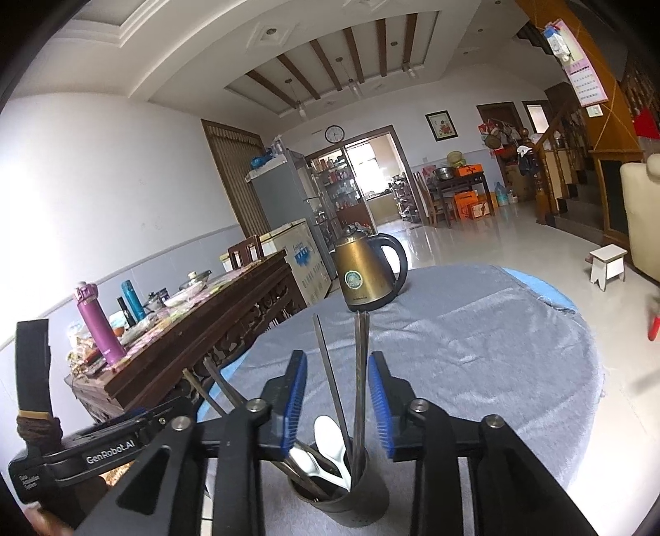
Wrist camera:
Next, the distance between the cup @ (351, 499) and the kettle @ (367, 272). Reply in plain English. I get 57.1cm.
How far off is the cup @ (351, 499) from whoever took this picture? Reply in plain English. I'd estimate 16.2cm.
would the kettle @ (367, 272) be more than 10cm across
Answer yes or no. Yes.
Please report the distance between the lens and the kettle @ (367, 272). Reply in plain English. About 68.1cm from the camera.
